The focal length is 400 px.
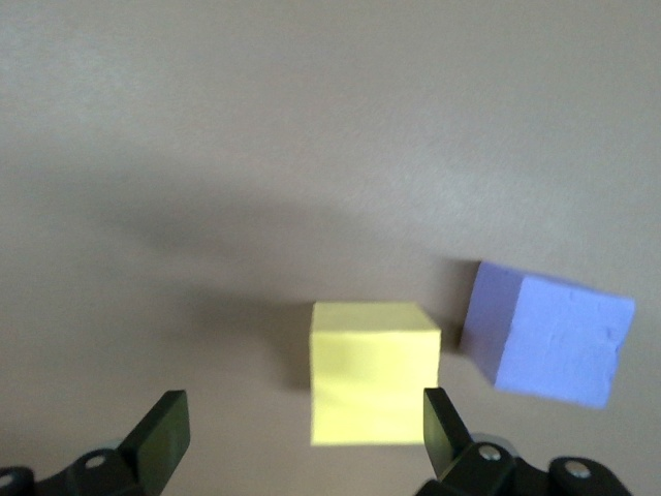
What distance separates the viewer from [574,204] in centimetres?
24.7

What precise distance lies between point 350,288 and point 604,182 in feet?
0.562

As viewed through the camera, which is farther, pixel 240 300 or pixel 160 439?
pixel 240 300

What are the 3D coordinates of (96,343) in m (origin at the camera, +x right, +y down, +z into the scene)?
(-0.153, 0.061, 0.256)

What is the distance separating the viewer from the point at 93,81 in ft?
0.781

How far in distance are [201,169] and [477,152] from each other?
16.9 cm

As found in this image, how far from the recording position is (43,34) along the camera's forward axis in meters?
0.235

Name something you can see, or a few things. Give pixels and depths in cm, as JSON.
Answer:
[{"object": "yellow cube", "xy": [372, 370], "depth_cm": 19.8}]

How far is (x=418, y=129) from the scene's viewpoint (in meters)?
0.242

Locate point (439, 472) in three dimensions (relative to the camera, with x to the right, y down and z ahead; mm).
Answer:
(32, 68, 121)

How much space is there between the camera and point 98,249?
0.249 meters

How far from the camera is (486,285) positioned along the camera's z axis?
0.233 metres

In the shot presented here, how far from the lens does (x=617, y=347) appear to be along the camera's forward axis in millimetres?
199

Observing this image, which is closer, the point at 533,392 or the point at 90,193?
the point at 533,392

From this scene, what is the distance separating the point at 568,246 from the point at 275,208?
18.6cm

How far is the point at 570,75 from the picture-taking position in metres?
0.239

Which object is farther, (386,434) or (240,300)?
(240,300)

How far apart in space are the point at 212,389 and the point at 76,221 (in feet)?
0.445
